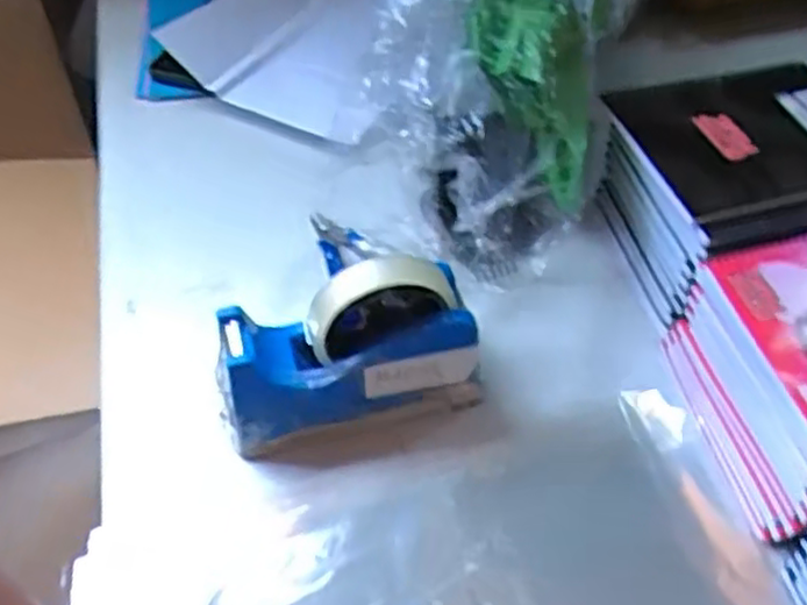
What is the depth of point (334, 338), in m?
0.460
